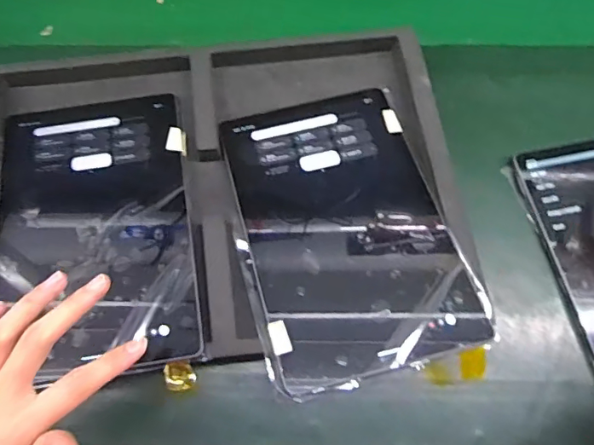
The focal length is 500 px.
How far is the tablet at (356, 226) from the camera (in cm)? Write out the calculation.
Edges: (312, 102), (388, 372)
Real size ≈ 24.2 cm
Apparent size = √((388 - 312)² + (372 - 102)²) = 280 px
Distance from the camera = focal length · real size / apparent size = 500 · 24.2 / 280 = 43.2 cm
